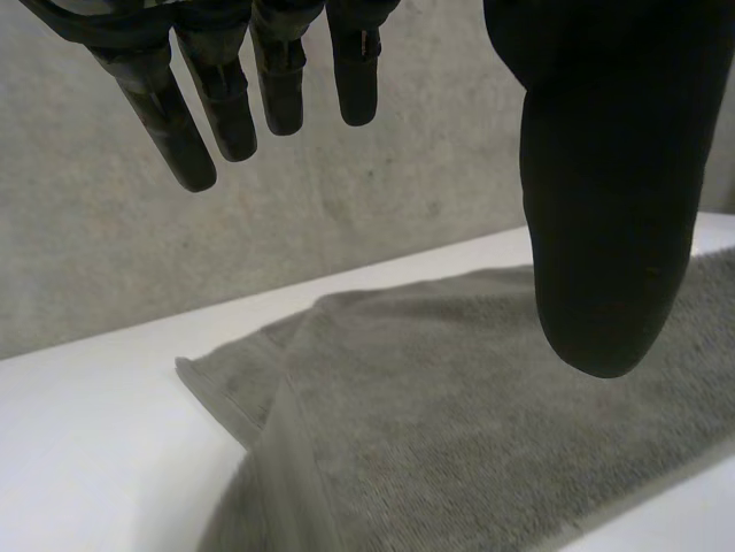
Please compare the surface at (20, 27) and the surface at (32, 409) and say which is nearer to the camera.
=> the surface at (32, 409)
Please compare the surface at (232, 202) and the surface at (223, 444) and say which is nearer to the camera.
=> the surface at (223, 444)
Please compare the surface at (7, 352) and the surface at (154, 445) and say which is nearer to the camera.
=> the surface at (154, 445)
